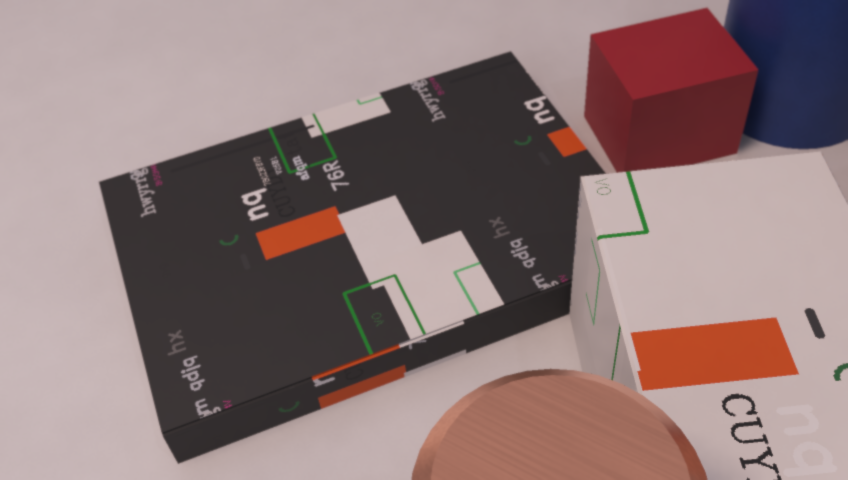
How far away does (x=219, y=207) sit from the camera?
0.372 meters

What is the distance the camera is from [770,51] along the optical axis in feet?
1.219

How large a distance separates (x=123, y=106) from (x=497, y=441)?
333mm

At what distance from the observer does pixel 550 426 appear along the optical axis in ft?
0.562

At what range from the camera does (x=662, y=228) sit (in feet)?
0.912

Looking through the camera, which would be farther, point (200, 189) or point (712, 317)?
point (200, 189)

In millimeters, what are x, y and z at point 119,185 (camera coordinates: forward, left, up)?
(384, 124, 22)

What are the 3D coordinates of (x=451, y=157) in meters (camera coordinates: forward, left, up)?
(0.382, -0.011, 0.033)

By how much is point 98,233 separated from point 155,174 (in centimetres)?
3.6

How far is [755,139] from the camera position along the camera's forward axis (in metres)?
0.404

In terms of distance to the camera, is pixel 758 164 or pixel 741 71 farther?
pixel 741 71

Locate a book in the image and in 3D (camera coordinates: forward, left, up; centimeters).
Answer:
[346,249], at (35.4, 2.9, -0.4)

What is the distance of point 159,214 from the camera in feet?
1.221

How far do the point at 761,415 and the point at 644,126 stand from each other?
6.38 inches

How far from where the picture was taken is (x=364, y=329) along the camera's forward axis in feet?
1.080

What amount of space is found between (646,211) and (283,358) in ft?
0.430

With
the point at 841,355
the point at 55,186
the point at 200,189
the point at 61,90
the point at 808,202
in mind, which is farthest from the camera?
the point at 61,90

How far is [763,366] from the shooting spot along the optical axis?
0.245 metres
